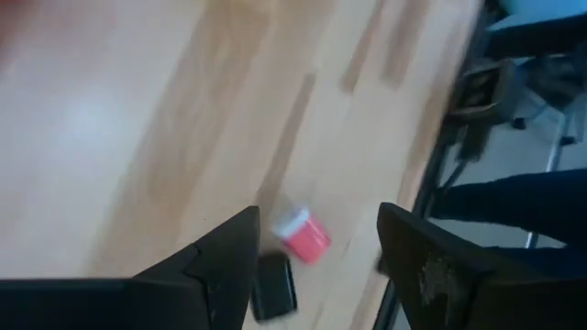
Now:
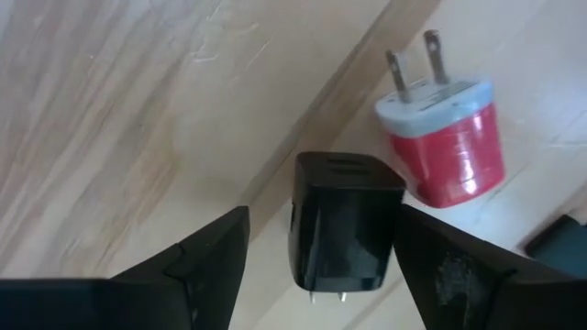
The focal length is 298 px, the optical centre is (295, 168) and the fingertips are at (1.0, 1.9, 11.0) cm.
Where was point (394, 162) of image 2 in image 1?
[285, 249]
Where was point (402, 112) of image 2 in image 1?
[279, 228]
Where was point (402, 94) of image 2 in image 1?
[277, 221]
